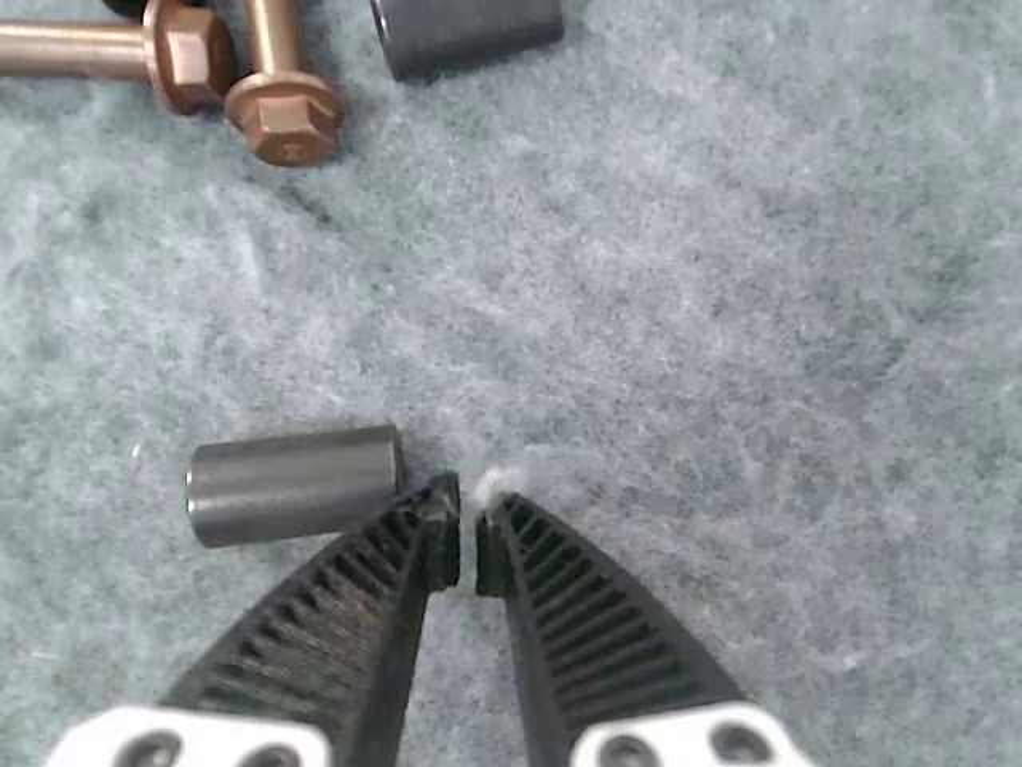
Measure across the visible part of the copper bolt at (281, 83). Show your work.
Real size: about 1.6 cm
Opposite edges: (237, 83), (329, 83)
Apparent size = 329 - 237 = 92 px
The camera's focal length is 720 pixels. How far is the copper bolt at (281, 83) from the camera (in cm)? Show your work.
Depth = focal length * real size / apparent size = 720 * 1.6 / 92 = 12.5 cm
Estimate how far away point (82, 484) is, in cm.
13.6
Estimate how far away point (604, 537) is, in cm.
14.2
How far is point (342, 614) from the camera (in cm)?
9.4
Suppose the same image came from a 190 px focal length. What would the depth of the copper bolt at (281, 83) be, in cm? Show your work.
Depth = focal length * real size / apparent size = 190 * 1.6 / 92 = 3.3 cm
